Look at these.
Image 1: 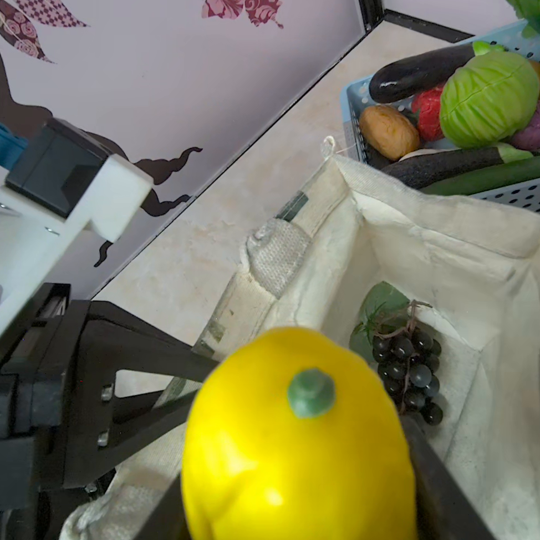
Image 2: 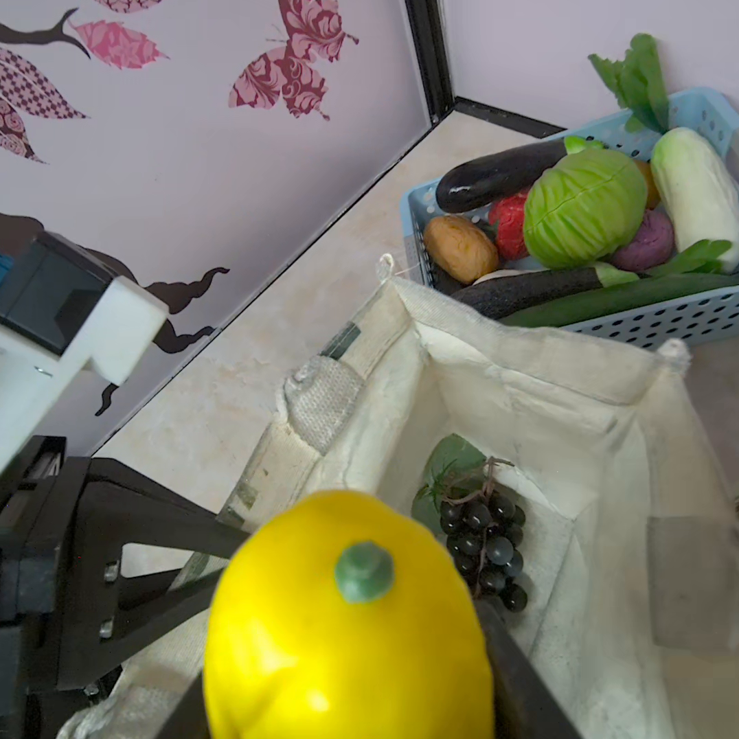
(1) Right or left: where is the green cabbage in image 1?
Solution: right
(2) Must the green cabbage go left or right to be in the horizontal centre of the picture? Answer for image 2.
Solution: left
